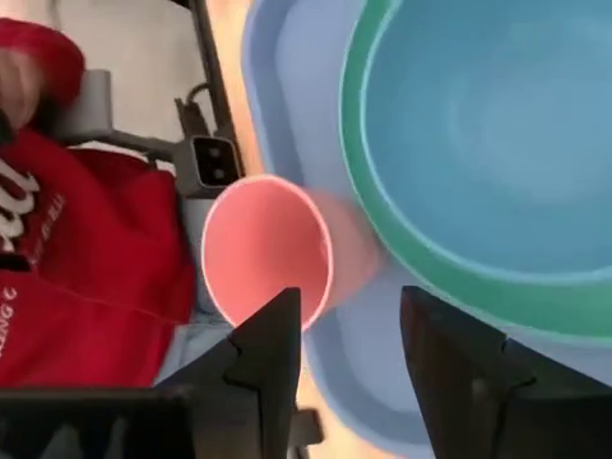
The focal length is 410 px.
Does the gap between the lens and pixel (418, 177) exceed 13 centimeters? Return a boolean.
true
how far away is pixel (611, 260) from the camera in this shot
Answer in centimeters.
15.1
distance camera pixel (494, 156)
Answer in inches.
9.2
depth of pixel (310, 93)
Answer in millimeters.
310
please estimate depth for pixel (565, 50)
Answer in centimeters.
21.9
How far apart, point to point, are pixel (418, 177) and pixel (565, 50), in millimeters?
108
